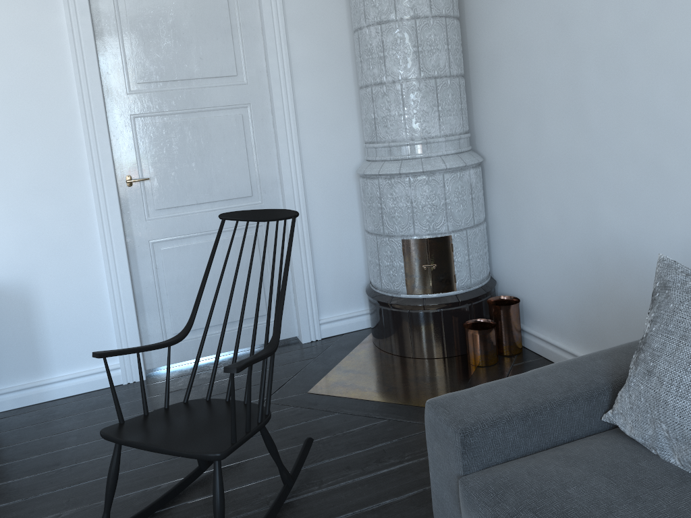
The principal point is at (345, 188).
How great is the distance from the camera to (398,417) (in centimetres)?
265

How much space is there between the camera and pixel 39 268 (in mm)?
3171

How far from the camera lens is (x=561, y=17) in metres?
2.65

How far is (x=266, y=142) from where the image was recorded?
3.58 meters

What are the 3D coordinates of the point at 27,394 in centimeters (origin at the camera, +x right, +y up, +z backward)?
(-170, -111, -318)

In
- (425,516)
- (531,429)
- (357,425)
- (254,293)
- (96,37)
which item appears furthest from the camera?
(254,293)

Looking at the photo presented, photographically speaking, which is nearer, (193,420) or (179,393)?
(193,420)

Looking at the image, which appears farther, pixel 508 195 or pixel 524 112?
pixel 508 195

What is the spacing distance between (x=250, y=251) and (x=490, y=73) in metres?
1.74

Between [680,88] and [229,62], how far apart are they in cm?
234

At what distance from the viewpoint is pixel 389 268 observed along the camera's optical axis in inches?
130

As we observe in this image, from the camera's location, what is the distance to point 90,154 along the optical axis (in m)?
3.19

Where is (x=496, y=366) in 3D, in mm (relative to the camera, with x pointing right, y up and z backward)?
(777, -916, -3049)

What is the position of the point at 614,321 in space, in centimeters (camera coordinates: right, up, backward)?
(118, -58, -261)

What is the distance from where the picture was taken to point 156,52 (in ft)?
10.9

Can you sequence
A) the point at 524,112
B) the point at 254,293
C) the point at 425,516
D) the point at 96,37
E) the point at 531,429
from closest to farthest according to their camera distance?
the point at 531,429
the point at 425,516
the point at 524,112
the point at 96,37
the point at 254,293

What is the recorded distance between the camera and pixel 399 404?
2765mm

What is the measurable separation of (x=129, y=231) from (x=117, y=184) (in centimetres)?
27

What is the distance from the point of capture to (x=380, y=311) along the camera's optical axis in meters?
3.37

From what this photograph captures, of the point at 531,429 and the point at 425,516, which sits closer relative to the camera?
the point at 531,429

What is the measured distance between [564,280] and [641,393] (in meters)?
1.38

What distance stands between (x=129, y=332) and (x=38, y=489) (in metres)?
1.02

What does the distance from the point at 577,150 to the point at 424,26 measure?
1018 millimetres
